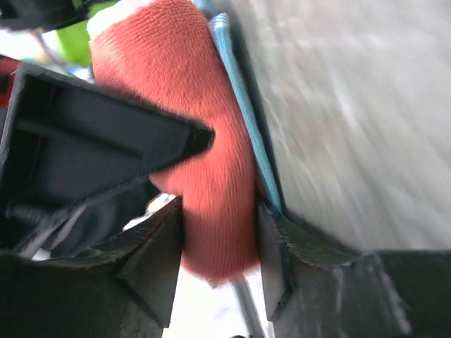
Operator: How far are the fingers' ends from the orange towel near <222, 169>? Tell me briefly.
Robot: The separation between the fingertips and the orange towel near <222, 169> measures 3 cm.
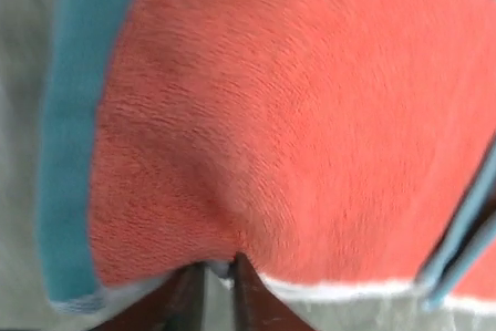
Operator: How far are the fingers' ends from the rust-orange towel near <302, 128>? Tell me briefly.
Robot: The separation between the fingertips and the rust-orange towel near <302, 128> measures 5 cm.
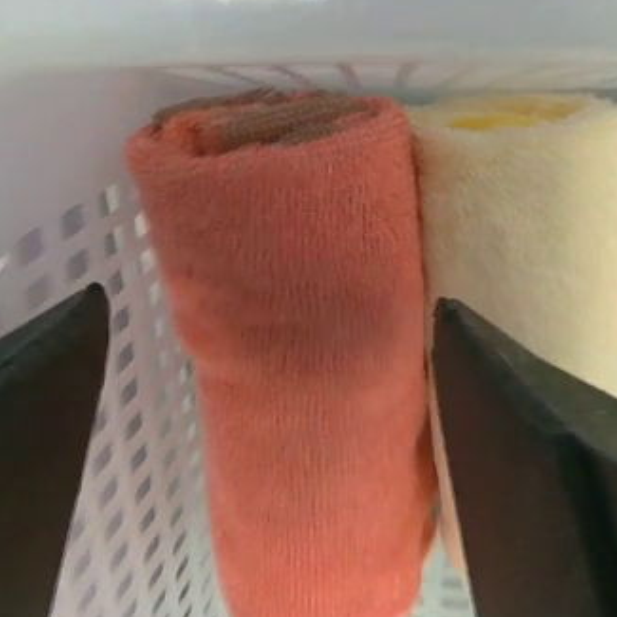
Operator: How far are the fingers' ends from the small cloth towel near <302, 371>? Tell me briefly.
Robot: The separation between the fingertips and the small cloth towel near <302, 371> measures 2 cm.
